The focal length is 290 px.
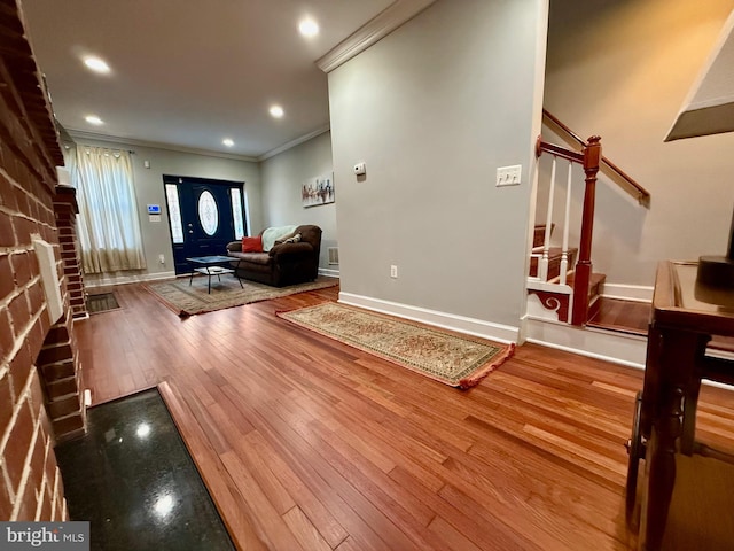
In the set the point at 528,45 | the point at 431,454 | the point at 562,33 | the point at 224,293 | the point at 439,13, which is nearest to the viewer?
the point at 431,454

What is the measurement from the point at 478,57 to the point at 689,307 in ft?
6.56

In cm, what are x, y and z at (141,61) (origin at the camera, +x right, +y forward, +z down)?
(-211, 271, -200)

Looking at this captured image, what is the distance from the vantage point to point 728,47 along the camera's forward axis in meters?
0.58

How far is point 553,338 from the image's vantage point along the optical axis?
1.90m

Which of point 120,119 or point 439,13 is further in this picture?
point 120,119

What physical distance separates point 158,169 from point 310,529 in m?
6.06

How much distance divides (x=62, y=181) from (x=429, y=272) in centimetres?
326

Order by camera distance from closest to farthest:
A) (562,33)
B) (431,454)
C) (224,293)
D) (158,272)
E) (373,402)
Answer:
(431,454) → (373,402) → (562,33) → (224,293) → (158,272)

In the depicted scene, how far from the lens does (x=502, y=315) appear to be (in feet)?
6.58

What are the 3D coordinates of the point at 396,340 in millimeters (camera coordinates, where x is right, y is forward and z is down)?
(213, 2107, 472)

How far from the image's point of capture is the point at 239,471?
3.35 ft

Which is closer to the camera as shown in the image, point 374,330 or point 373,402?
point 373,402

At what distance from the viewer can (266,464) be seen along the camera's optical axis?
1.05 m

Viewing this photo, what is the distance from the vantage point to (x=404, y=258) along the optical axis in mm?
2539

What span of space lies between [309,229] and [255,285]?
3.80 ft

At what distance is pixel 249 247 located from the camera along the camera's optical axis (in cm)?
505

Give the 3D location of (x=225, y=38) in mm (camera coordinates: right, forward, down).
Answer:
(-1191, 2436, -1992)

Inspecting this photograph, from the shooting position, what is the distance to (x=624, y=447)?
107 centimetres

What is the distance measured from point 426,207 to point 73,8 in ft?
9.45

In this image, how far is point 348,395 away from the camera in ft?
4.79

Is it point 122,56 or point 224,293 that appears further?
point 224,293

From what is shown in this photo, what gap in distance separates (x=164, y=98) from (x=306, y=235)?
232cm
